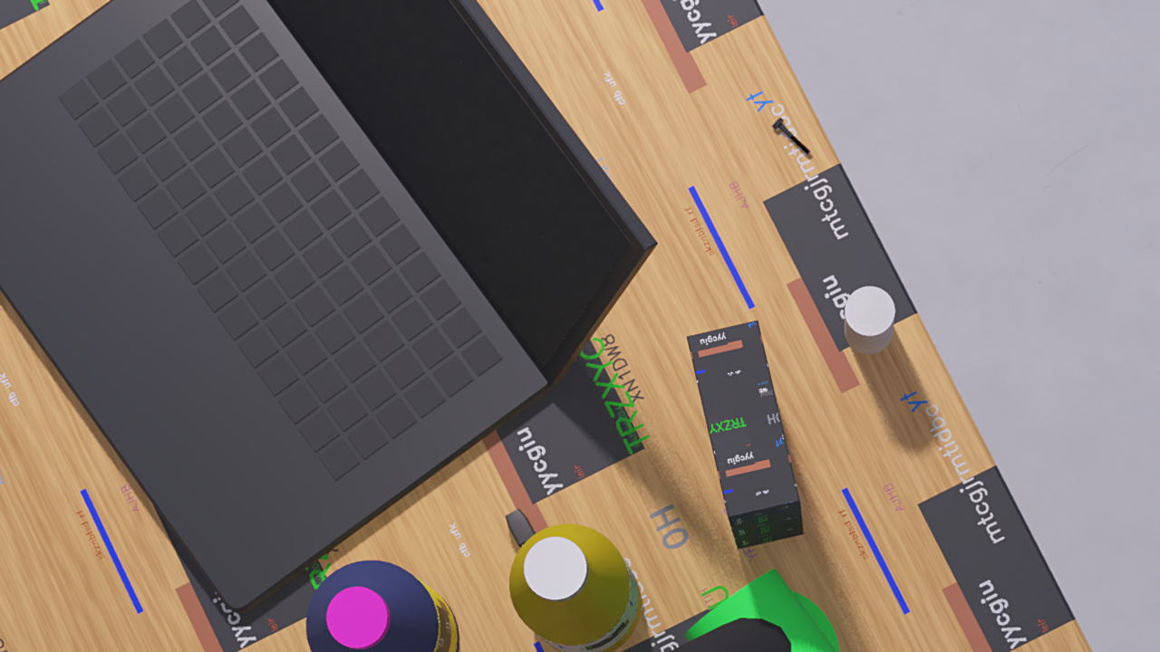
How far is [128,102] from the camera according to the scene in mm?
2158

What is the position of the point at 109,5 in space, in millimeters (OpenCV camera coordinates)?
(-259, -176, 2167)

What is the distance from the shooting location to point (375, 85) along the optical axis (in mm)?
2102

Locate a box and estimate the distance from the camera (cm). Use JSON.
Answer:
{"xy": [746, 434], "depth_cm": 194.1}

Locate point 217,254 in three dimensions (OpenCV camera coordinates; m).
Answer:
(-0.197, -0.039, 2.142)

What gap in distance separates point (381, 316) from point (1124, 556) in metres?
1.040

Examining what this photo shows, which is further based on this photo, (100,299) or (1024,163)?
(1024,163)

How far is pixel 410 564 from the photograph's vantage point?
212.5 cm

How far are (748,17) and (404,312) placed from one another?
24.8 cm

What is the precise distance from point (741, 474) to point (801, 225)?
0.239 m

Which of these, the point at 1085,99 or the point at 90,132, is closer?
the point at 90,132

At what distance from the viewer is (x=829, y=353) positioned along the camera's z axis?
2.126 m

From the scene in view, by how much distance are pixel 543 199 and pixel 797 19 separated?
43.68 inches

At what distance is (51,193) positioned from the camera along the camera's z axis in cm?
215.4

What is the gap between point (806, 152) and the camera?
2138mm

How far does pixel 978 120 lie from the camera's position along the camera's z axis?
10.063 feet

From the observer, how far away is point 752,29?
7.067 feet

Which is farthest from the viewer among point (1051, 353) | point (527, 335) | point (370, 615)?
point (1051, 353)
